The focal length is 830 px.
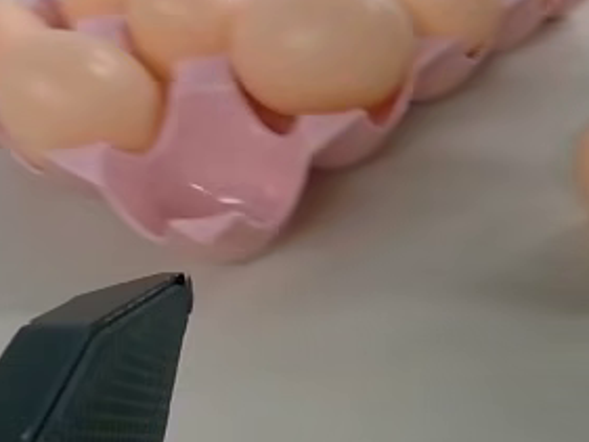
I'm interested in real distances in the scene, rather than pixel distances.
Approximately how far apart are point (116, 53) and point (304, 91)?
0.049 metres

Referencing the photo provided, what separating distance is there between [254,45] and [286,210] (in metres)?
0.044

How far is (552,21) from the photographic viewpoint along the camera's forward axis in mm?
311

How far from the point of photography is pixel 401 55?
0.714ft

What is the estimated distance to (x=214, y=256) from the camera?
0.226 metres

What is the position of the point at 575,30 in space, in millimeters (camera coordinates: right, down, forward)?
(107, -73, 306)

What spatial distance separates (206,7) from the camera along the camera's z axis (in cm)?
22.5

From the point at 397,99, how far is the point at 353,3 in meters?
0.028

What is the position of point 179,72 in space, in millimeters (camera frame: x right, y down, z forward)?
(-29, -38, 222)

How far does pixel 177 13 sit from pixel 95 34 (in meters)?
0.030

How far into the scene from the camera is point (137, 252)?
0.777 feet

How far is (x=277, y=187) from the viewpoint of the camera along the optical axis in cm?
22.0

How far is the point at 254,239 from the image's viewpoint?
215 mm

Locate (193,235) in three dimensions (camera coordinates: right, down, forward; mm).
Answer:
(-24, 4, 205)

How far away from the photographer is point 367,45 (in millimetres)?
215

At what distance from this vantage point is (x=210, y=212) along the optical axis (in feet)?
0.726
